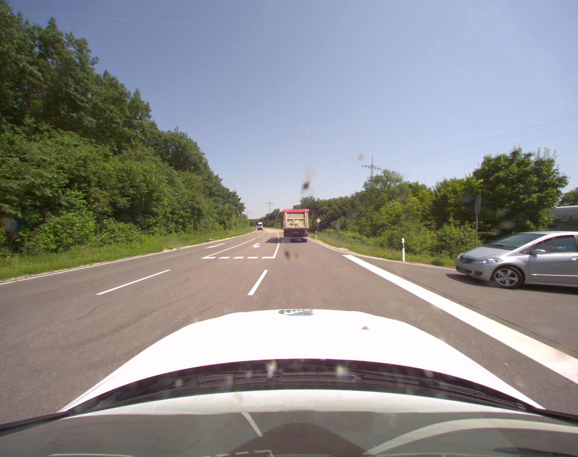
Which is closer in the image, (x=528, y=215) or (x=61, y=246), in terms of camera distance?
(x=61, y=246)

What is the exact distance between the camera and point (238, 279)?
21.7 feet

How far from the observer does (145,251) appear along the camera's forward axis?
14147 millimetres

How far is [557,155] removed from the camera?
15264 millimetres

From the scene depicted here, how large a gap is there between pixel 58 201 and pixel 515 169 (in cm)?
3067

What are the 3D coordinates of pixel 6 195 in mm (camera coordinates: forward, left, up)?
(10875, 14426, 1566)

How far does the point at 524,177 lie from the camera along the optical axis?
15502 millimetres

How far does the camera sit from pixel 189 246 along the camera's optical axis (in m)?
19.4

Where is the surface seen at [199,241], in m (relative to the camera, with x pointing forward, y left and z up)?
(23.85, 10.34, -1.55)

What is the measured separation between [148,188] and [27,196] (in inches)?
371

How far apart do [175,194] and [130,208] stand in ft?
21.1

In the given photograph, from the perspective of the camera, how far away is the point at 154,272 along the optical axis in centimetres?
779

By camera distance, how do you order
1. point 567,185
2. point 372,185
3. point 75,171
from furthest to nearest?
point 372,185
point 567,185
point 75,171

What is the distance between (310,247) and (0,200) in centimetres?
1700

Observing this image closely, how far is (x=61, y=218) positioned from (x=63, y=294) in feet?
37.5

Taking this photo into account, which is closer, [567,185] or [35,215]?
[35,215]

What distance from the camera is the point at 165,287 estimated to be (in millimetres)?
5777

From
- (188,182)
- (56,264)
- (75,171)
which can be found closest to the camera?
(56,264)

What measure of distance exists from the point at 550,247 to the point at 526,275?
3.31ft

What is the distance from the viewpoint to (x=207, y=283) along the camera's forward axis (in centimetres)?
620

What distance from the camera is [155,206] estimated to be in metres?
21.7

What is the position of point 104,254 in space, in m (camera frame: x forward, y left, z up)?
(12.78, 11.12, -1.59)
